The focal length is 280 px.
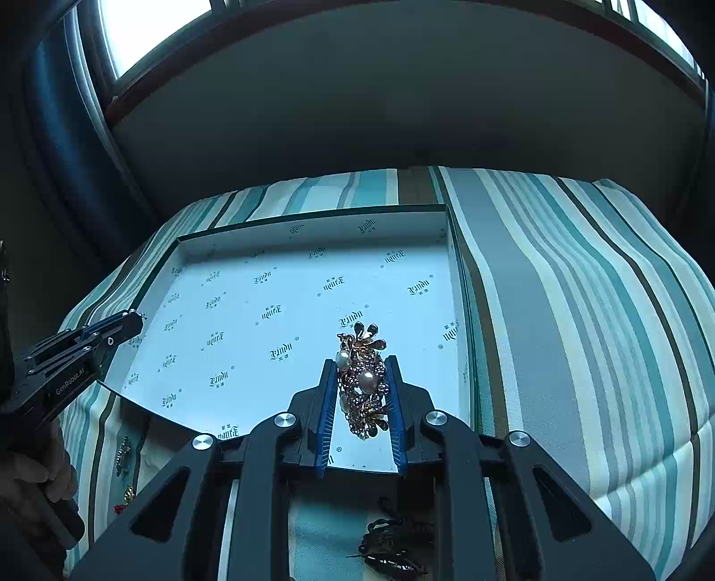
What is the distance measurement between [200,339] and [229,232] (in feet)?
0.417

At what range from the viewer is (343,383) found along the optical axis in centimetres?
11.6

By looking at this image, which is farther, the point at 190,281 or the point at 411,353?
the point at 190,281

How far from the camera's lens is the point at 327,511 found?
0.413ft

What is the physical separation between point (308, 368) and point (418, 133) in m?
0.577

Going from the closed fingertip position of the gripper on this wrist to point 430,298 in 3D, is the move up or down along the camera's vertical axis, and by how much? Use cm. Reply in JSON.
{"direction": "up", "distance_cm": 3.8}

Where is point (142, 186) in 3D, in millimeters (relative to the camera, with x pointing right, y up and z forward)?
(-761, 394, 660)

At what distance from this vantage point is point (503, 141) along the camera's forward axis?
510 mm

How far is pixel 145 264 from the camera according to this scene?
38.2cm

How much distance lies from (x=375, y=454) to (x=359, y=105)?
62.9cm

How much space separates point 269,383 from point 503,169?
2.249 feet

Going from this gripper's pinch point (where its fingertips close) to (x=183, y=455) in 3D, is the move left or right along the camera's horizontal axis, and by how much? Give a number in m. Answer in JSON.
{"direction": "left", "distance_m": 0.050}

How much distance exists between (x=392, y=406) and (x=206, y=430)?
0.529ft

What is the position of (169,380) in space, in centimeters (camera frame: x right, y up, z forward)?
(-17.7, -7.3, 19.9)

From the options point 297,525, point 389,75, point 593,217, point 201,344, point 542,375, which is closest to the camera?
point 297,525

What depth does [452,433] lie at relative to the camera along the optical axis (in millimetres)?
69

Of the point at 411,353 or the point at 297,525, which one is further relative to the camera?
the point at 411,353

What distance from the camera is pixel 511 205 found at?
0.984ft

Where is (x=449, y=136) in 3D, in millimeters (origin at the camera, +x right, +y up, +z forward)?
(199, 378, 530)

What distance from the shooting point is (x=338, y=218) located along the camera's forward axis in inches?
9.96

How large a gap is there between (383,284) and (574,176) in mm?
702

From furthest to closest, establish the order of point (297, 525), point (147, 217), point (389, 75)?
point (147, 217) → point (389, 75) → point (297, 525)

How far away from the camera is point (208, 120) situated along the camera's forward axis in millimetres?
516

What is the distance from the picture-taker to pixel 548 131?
1.487 feet

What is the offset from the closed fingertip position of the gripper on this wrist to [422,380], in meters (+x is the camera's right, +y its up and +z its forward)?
(0.037, -0.015, 0.041)

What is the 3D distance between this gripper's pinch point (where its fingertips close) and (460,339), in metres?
0.077

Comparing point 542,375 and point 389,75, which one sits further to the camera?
point 389,75
